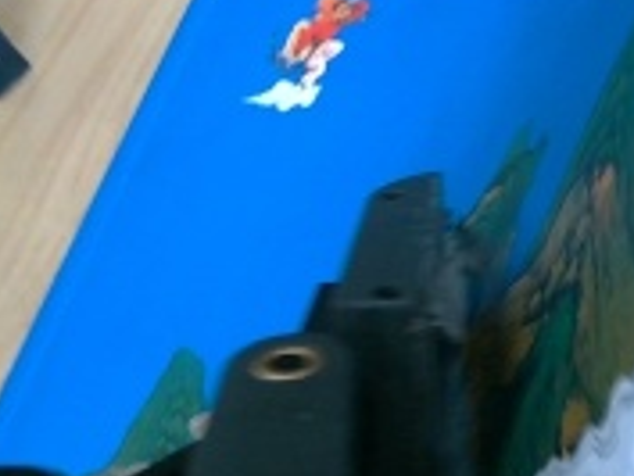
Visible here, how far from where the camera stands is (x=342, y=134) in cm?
16.6

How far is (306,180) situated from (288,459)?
105 millimetres

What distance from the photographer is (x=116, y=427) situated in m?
0.159

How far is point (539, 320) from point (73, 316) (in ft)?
0.387

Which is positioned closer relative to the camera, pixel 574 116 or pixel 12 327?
pixel 574 116

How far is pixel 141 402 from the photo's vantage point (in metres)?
0.159

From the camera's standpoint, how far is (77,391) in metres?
0.169

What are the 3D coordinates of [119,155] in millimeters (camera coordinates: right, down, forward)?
(-44, -19, 195)

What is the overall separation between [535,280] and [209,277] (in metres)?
0.086

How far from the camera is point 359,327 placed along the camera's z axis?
82 millimetres

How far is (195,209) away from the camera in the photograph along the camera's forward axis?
0.176 metres

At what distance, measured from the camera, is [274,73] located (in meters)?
0.183

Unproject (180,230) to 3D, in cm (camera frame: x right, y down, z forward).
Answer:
(-2.7, -0.1, 17.6)

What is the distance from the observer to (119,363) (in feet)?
0.548

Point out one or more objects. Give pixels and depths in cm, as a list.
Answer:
- blue cover [324, 102]: 17.2 cm

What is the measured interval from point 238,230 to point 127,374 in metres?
0.036
